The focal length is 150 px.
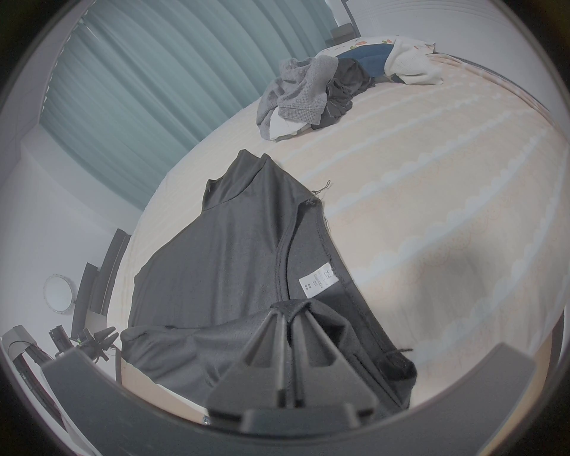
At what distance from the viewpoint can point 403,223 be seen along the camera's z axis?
0.120 metres

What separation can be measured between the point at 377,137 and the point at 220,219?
28.6 centimetres

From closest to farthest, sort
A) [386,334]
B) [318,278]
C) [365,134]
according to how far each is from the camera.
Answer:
1. [386,334]
2. [318,278]
3. [365,134]

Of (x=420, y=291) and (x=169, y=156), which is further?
(x=169, y=156)

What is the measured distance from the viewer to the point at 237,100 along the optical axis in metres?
1.089

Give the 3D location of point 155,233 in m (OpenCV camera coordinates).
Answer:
(-0.482, 0.018, 0.470)

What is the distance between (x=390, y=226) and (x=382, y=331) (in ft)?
0.297

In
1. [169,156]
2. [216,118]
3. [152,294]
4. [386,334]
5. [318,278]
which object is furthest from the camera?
[169,156]

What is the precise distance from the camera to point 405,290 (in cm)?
9.5

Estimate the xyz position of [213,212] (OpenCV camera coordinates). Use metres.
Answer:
(-0.138, -0.030, 0.283)

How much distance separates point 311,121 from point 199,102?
1.462 metres

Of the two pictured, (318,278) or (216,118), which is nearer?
(318,278)

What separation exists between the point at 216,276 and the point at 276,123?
31.5 cm

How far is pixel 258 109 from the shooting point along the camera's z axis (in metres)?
0.351

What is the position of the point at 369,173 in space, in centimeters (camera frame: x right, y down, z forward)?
(10.2, -6.6, 16.5)

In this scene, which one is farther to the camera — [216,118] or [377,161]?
[216,118]

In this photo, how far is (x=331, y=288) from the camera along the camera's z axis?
0.403ft

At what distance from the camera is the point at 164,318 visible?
214mm

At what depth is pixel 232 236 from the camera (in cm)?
21.8

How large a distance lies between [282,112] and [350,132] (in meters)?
0.135

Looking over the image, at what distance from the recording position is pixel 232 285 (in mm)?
176

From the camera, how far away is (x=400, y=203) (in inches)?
5.13

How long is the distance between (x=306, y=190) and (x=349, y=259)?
0.099m
